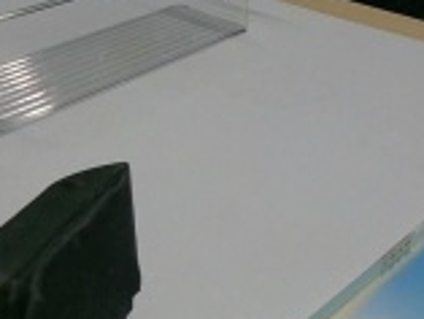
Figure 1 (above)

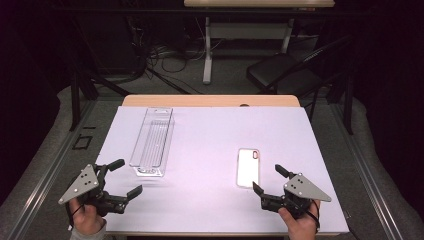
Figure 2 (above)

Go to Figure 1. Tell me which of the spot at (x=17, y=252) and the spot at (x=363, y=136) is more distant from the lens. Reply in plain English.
Between the spot at (x=17, y=252) and the spot at (x=363, y=136), the more distant from the lens is the spot at (x=363, y=136).
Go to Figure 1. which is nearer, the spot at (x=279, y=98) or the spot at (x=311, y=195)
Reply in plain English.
Comparing how far the spot at (x=279, y=98) and the spot at (x=311, y=195) are from the camera, the nearer is the spot at (x=311, y=195).
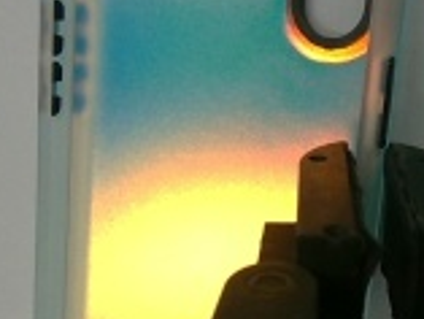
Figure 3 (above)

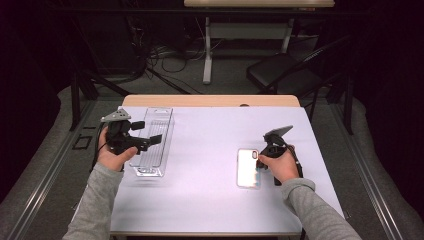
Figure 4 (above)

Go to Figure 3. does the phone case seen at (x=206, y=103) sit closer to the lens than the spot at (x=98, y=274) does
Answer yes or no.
yes
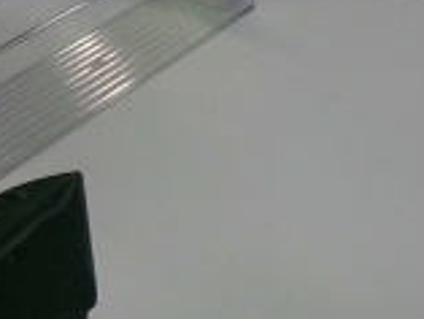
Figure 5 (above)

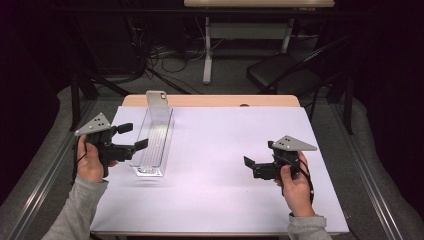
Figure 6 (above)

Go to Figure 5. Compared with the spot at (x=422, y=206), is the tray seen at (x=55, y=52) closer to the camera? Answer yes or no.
no
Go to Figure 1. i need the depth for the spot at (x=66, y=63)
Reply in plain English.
The depth of the spot at (x=66, y=63) is 44.4 centimetres.
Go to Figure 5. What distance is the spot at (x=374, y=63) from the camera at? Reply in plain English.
Relative to the camera, the spot at (x=374, y=63) sits at a depth of 38.7 centimetres.
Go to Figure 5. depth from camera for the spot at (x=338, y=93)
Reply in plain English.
From the lens, the spot at (x=338, y=93) is about 37.3 centimetres away.
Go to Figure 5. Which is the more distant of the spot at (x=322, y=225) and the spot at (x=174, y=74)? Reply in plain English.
Checking the spot at (x=322, y=225) against the spot at (x=174, y=74), the farther from the camera turns out to be the spot at (x=174, y=74).
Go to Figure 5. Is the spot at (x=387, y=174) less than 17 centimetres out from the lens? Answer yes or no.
no
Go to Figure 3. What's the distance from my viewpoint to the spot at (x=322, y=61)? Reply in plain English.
Judging by eye, the spot at (x=322, y=61) is 10.9 centimetres from the camera.
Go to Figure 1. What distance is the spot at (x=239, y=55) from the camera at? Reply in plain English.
Measured from the camera, the spot at (x=239, y=55) is 48.3 centimetres away.
